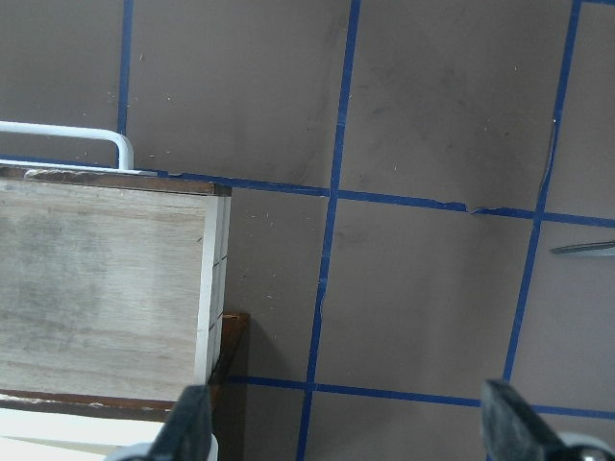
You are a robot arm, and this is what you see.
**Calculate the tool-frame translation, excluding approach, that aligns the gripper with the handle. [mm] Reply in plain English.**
In the plane normal to the approach direction, the tool must move to align with the handle by 254 mm left and 121 mm up.

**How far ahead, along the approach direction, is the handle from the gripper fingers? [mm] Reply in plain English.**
Along the gripper's pointing direction, the handle lies ahead of the fingertips by 207 mm.

